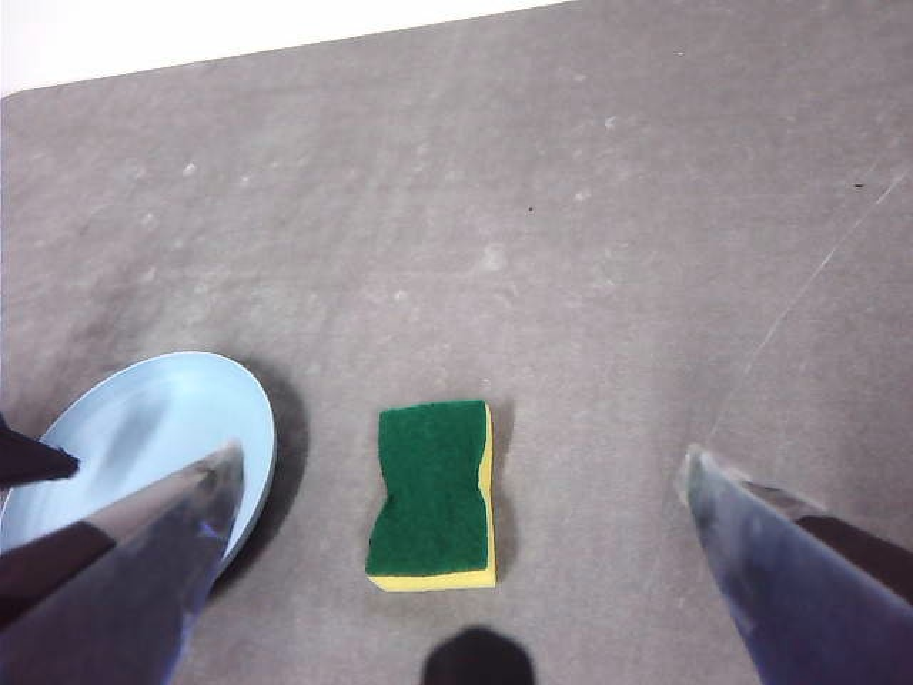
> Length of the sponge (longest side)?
about 103 millimeters
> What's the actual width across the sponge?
about 61 millimeters
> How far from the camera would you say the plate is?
about 465 millimeters
